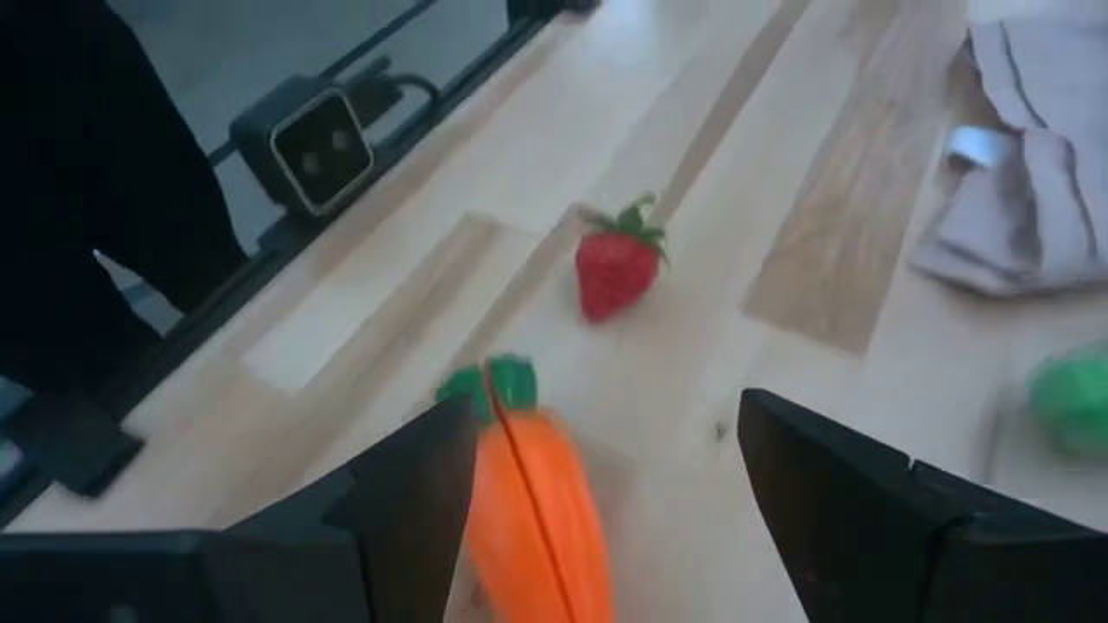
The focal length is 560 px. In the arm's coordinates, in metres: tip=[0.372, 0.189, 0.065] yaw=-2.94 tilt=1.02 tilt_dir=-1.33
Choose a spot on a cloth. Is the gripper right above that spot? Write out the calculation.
Cloth: at (1017, 241)
Going straight down, the gripper lands at: (607, 533)
Offset right in the image ≈ 0.155 m
Offset up in the image ≈ 0.094 m
Image right, in the arm's axes = (cos(yaw), sin(yaw)) = (cos(-2.94), sin(-2.94)) = (-0.980, -0.200)
Image up, in the arm's axes = (-sin(yaw), cos(yaw)) = (0.200, -0.980)
Move = offset right * image right + offset up * image up = 0.155 * (-0.980, -0.200) + 0.094 * (0.200, -0.980) = (-0.133, -0.123) m
New position = tip + move = (0.372, 0.189) + (-0.133, -0.123) = (0.239, 0.066) m
Length of the move = sqrt((-0.133)^2 + (-0.123)^2) = 0.181 m
Lined up (within 0.02 m)? 0.181 >= 0.02, so no
